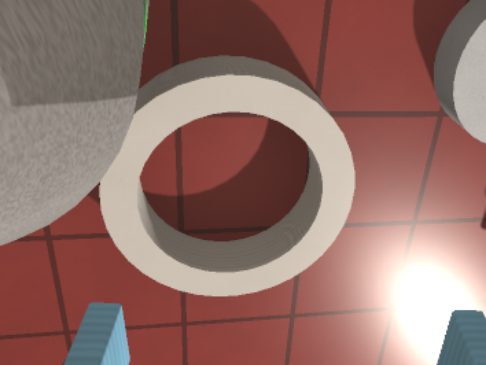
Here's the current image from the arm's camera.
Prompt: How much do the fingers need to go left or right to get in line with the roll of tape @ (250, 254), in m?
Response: 0.014 m left, approximately.

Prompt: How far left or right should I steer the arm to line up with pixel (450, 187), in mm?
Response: 86 mm right, roughly.

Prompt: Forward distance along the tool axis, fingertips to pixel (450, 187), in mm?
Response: Still 129 mm.

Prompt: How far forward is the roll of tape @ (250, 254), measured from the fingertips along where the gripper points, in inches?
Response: Roughly 3.9 in ahead of the tips.

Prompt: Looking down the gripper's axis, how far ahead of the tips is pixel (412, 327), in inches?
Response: About 5.1 in.

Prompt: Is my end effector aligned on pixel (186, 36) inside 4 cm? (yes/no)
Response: No.

